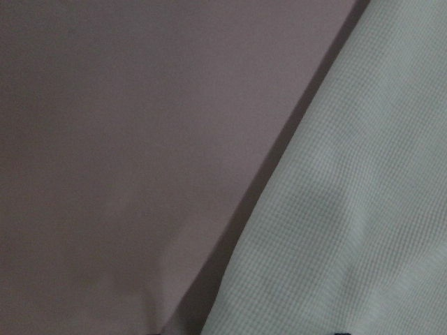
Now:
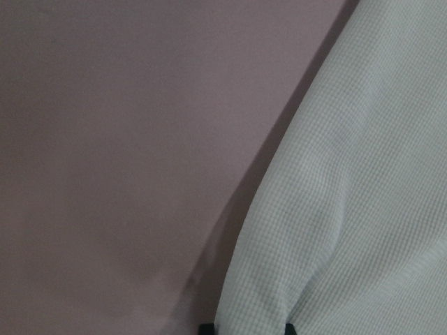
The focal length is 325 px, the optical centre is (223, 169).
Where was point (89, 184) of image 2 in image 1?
[105, 173]
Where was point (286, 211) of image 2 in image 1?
[301, 203]
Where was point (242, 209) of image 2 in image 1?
[256, 200]
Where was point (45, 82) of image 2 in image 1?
[61, 71]
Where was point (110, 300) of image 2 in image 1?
[124, 289]
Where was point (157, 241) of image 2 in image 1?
[171, 230]
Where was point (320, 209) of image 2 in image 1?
[335, 201]
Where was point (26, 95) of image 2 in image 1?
[43, 84]
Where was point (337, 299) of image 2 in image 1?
[351, 291]
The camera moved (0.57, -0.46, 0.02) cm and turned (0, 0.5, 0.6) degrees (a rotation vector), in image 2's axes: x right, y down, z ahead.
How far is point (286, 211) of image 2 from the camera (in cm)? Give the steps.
In image 1: (301, 203)
Lens distortion: small
With the camera's turn undone = (301, 203) rotated by (0, -0.5, -0.6) degrees = (298, 202)
Disparity in x = 298 - 286 = 12 px
Pixels from centre = 298 - 223 = 75 px
Depth = (focal length * move right - pixels from centre * move ahead) / disparity = (325 * 0.57 - 75 * 0.02) / 12 = (185.25 - 1.5) / 12 = 183.75 / 12 = 15.3 cm
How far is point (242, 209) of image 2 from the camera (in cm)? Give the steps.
In image 1: (256, 200)
Lens distortion: small
With the camera's turn undone = (256, 200) rotated by (0, -0.5, -0.6) degrees = (253, 200)
Disparity in x = 253 - 242 = 11 px
Pixels from centre = 253 - 223 = 30 px
Depth = (focal length * move right - pixels from centre * move ahead) / disparity = (325 * 0.57 - 30 * 0.02) / 11 = (185.25 - 0.6) / 11 = 184.65 / 11 = 16.8 cm
